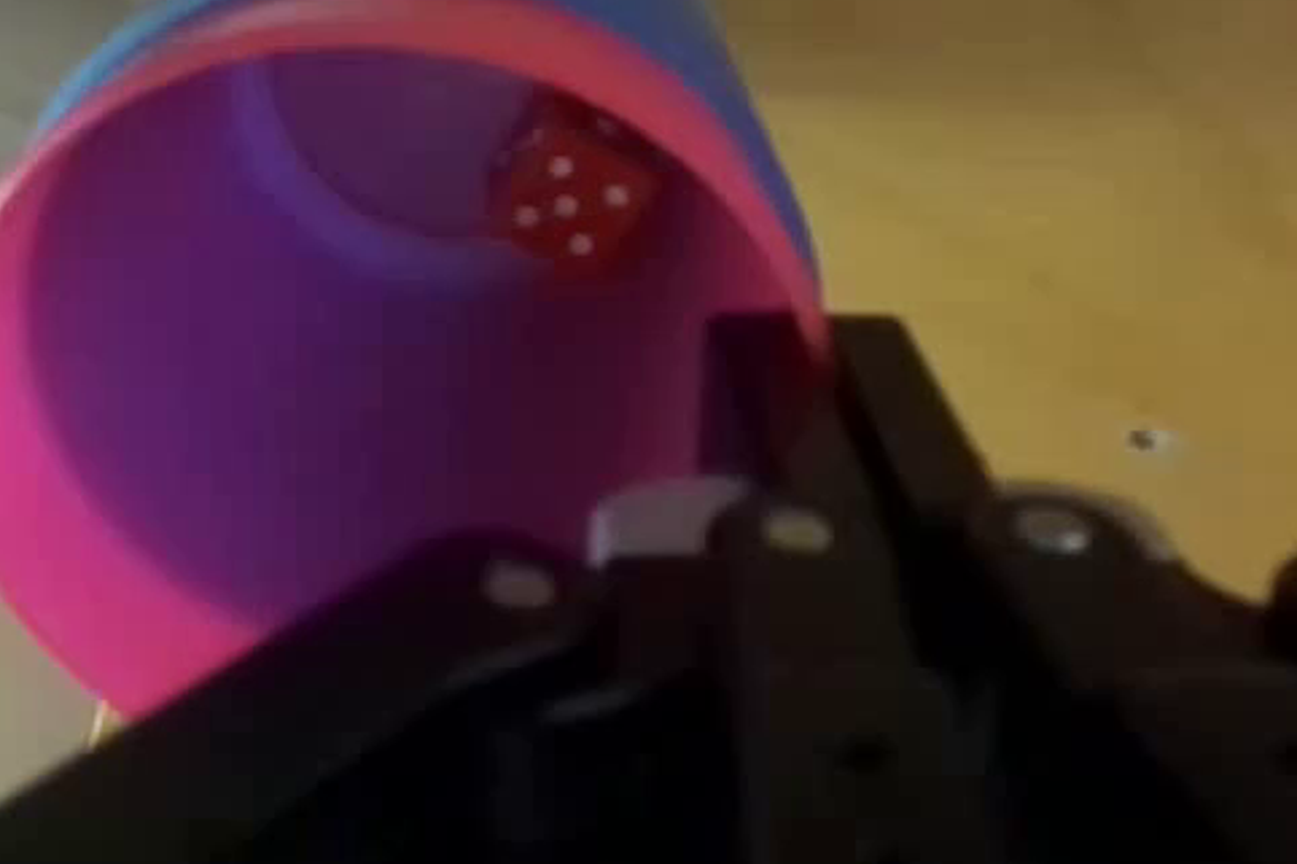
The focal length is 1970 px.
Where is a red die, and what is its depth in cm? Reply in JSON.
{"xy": [574, 173], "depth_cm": 24.0}
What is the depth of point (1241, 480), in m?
0.286
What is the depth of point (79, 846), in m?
0.097
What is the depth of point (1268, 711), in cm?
10.1
